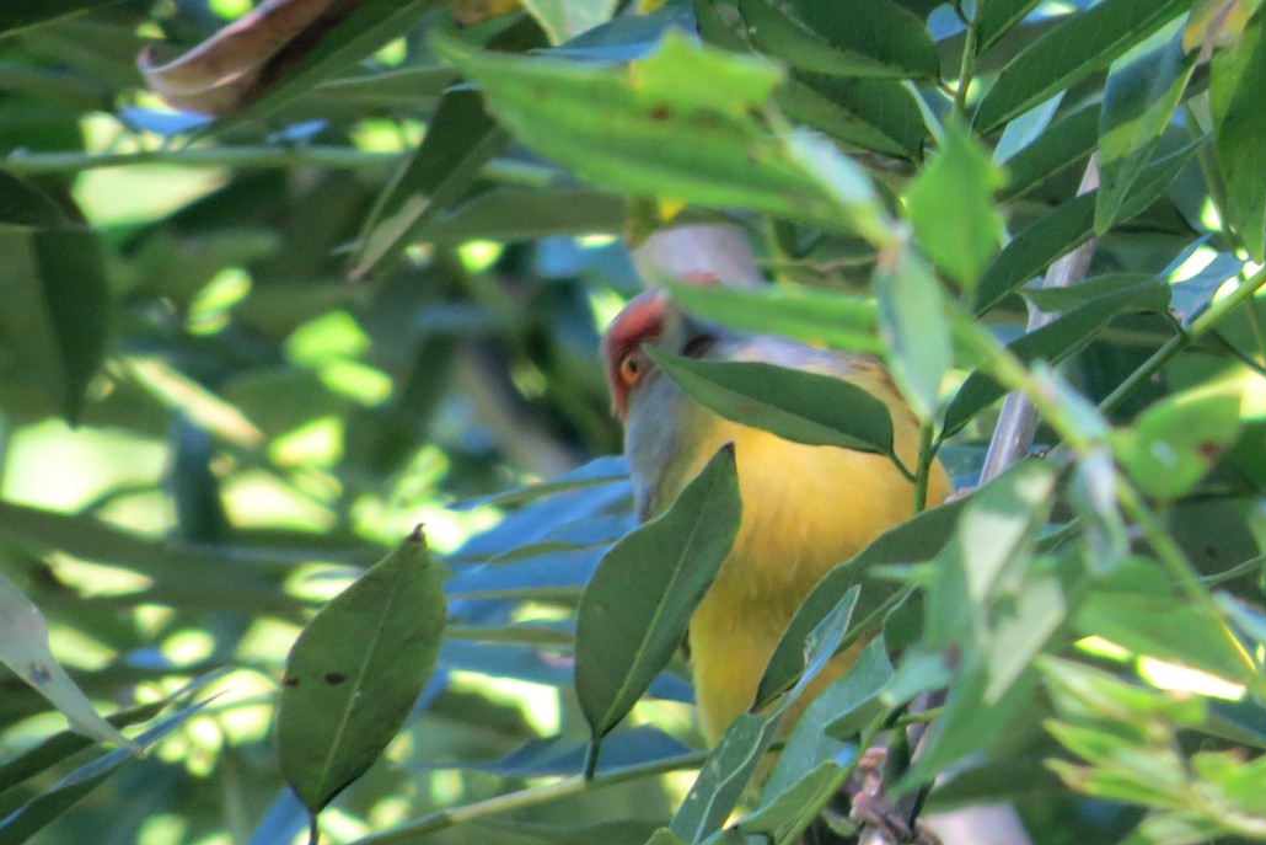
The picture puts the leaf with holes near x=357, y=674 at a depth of 53.2cm.
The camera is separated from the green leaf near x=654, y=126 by 38.8cm.
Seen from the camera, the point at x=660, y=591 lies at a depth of 52.5cm.
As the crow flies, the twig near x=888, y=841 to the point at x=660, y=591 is 8.3cm.
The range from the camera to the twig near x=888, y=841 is 56.8cm.
